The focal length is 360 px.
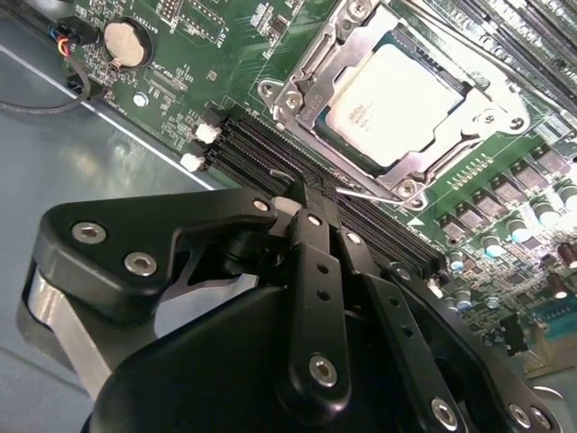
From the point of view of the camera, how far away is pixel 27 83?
17.5cm

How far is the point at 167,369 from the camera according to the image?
0.189 feet

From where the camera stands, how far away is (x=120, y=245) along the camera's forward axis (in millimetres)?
71

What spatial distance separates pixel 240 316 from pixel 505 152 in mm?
145

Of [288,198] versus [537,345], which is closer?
[288,198]

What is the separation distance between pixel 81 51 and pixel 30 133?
0.051m

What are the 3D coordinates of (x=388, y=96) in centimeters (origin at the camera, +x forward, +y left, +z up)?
(14.9, -4.2, 5.0)

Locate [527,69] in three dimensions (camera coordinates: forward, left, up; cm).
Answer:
(13.6, -9.3, 5.6)

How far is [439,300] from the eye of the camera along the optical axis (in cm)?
11.1

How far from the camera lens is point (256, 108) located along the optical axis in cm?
17.4

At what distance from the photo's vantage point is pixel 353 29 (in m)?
0.138

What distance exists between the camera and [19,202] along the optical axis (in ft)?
0.460

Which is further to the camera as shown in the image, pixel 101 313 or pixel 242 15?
pixel 242 15

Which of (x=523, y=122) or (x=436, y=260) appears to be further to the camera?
(x=436, y=260)

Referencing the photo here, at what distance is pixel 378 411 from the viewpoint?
0.067 meters

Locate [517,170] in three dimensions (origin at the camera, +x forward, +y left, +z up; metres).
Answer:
(0.157, -0.102, 0.019)

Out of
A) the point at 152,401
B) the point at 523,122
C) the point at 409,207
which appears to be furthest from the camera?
the point at 409,207

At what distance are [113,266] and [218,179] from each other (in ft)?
0.459

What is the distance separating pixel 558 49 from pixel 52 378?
209mm

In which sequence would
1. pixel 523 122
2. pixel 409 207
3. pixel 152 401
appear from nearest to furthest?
pixel 152 401 < pixel 523 122 < pixel 409 207

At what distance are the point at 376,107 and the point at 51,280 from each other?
132mm

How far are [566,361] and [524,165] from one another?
0.377 feet

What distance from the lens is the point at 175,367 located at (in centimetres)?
5.8
